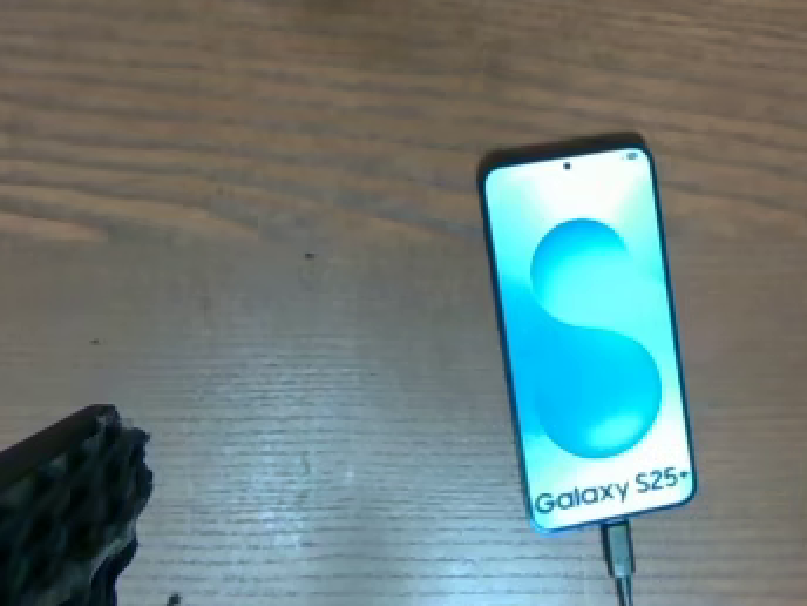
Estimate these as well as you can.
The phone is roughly 74 mm across.
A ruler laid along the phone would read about 162 mm.
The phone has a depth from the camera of 320 mm.
